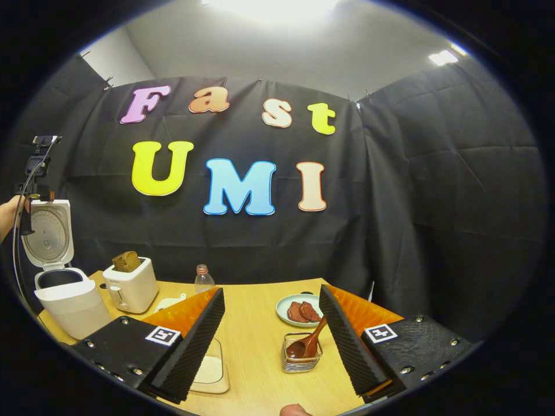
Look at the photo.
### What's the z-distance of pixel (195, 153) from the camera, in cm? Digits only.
82.0

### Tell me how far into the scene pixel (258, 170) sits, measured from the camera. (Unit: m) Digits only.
0.912

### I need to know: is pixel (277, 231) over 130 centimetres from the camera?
No.

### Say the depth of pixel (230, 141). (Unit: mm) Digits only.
877

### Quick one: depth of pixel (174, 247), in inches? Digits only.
30.8

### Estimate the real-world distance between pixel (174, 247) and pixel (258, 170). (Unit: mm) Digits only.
599

